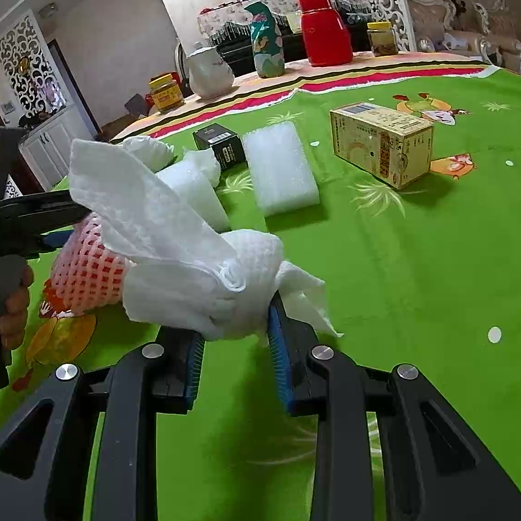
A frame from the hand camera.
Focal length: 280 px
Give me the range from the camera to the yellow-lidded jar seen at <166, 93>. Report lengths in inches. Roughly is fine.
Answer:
30 inches
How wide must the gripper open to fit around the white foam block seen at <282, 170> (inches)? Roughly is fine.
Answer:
2 inches
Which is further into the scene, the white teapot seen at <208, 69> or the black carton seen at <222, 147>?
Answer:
the white teapot
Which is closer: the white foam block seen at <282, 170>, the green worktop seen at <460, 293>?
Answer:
the green worktop
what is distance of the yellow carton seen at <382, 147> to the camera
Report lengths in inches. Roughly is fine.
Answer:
8 inches
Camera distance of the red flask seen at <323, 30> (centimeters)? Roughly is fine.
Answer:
61 centimeters
